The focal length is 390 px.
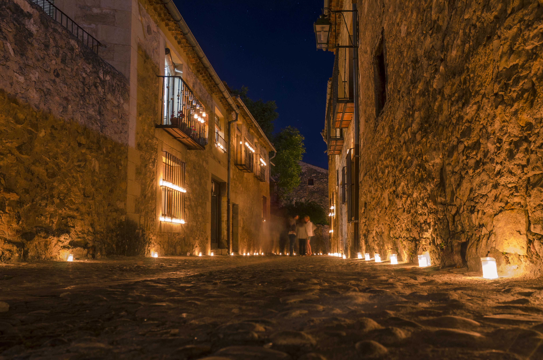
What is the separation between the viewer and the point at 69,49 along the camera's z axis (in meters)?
5.08

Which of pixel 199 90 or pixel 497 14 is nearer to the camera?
pixel 497 14

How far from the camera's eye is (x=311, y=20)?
49.1 m

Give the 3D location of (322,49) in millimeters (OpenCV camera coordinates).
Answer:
(1294, -3314, 9805)

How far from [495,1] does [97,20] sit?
21.1 feet

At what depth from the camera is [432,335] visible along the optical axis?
129 cm

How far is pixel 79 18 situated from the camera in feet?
22.2

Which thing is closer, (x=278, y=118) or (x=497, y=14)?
(x=497, y=14)

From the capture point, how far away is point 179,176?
9.05m

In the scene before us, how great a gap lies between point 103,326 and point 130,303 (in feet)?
1.46

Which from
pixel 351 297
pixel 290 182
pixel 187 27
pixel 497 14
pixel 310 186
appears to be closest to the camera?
pixel 351 297

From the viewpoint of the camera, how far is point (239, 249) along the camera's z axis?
555 inches

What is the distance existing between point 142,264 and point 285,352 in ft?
13.9

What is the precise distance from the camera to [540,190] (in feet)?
6.68

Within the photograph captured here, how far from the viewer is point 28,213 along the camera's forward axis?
4.33 m

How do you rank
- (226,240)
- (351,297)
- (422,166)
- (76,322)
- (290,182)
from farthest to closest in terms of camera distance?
(290,182) > (226,240) > (422,166) > (351,297) > (76,322)

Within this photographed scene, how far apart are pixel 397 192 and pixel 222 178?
8.50 m

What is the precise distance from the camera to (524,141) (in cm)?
216

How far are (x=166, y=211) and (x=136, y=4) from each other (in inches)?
162

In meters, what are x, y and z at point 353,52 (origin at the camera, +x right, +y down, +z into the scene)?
(1.74, -2.68, 8.11)

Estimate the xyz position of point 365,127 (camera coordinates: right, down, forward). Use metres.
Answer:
(1.74, -0.97, 7.17)

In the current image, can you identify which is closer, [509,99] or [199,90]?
[509,99]

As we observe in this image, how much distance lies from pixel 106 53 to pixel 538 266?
6898 mm
